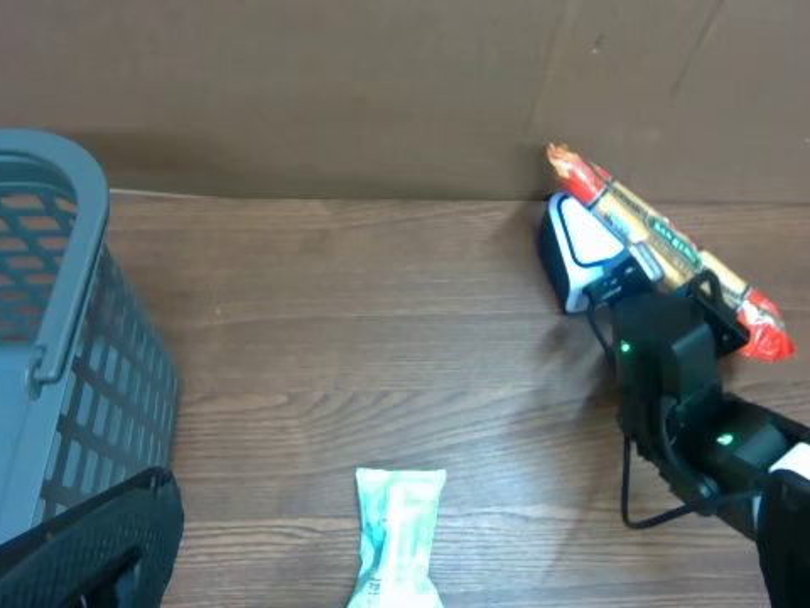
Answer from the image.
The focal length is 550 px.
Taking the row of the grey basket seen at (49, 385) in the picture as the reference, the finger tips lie below it.
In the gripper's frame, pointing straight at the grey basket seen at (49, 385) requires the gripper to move down.
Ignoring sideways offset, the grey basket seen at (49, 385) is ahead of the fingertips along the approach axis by 17.5 cm.
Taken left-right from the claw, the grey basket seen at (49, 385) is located 22.7 cm left.
